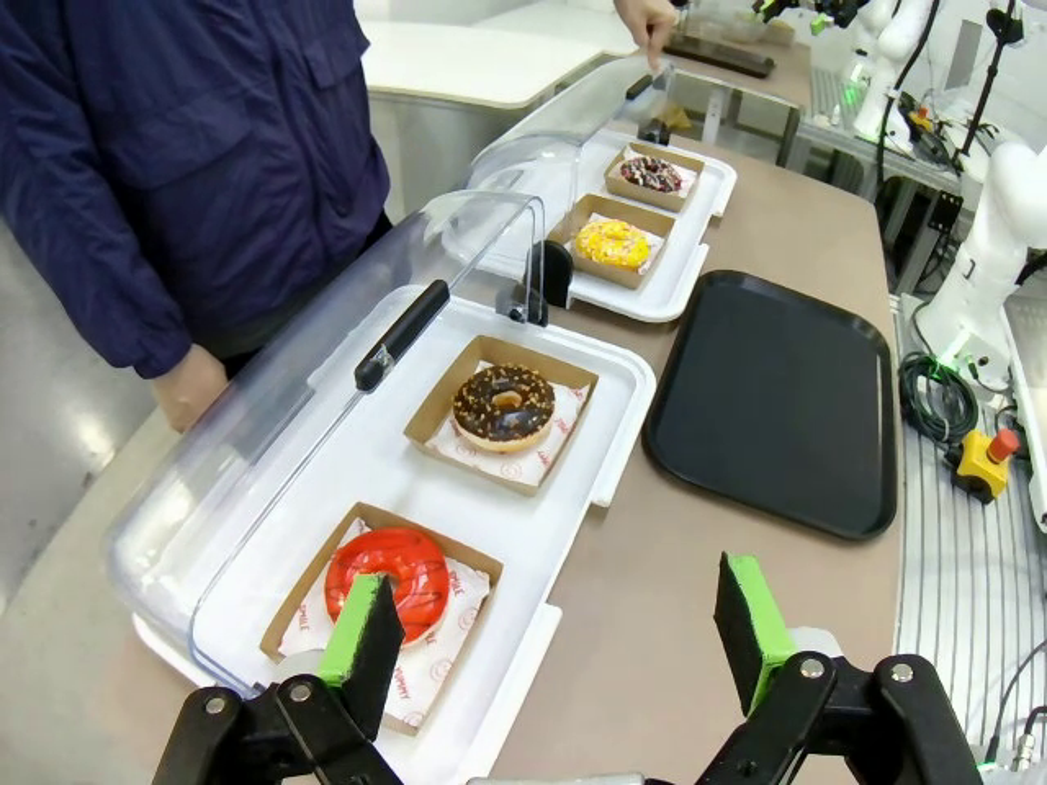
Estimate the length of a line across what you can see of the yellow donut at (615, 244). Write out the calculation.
Real size: about 9.2 cm
Edges: (576, 235), (650, 249)
Size in the image = sqrt((650 - 576)^2 + (249 - 235)^2) = 75 px
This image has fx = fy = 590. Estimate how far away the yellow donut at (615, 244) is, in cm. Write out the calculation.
Distance = focal length * real size / size in the image = 590 * 9.2 / 75 = 72.4 cm
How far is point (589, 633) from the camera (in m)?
0.42
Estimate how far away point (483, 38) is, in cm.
141.1
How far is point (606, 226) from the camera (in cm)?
72.3
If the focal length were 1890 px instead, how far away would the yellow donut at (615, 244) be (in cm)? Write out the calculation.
Distance = focal length * real size / size in the image = 1890 * 9.2 / 75 = 231.8 cm
